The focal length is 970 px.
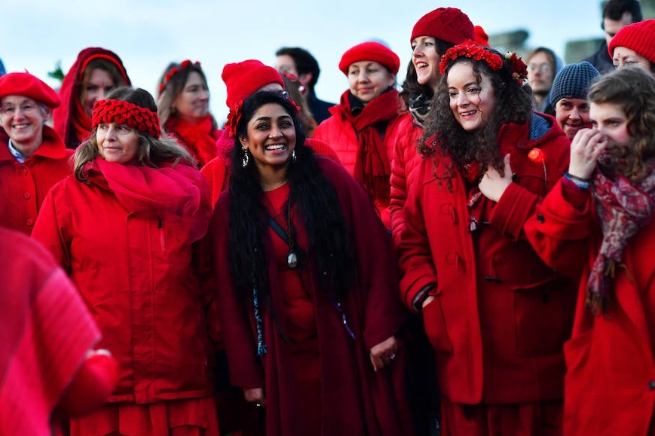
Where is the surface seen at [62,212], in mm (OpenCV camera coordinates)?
(-1462, -29, 5333)

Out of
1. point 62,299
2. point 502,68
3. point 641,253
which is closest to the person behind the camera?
point 62,299

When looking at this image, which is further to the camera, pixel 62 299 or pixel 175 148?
pixel 175 148

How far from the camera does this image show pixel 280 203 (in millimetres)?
5535

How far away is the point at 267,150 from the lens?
219 inches

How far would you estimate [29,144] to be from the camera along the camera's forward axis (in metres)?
6.31

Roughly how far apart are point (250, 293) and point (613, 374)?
2.05 metres

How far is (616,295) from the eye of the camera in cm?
429

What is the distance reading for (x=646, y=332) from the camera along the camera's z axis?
13.7 feet

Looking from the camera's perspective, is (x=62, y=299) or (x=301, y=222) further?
(x=301, y=222)

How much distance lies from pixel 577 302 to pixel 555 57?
4.79m

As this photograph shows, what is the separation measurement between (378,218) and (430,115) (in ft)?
2.22

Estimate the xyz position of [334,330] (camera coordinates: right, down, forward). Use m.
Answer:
(0.04, 0.63, 5.34)

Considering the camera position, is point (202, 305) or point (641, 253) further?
point (202, 305)

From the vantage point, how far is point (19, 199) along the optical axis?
6086 millimetres

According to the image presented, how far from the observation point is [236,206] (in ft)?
18.0

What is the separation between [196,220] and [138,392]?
101 centimetres

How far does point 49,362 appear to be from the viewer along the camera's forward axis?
9.94 ft

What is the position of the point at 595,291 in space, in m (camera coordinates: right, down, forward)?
(1.19, 0.33, 4.29)

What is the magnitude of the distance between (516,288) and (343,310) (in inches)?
40.7

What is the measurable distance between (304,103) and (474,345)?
3381 mm

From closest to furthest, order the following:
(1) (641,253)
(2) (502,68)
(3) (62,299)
(3) (62,299), (1) (641,253), (2) (502,68)

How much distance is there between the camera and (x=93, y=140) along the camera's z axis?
558 centimetres
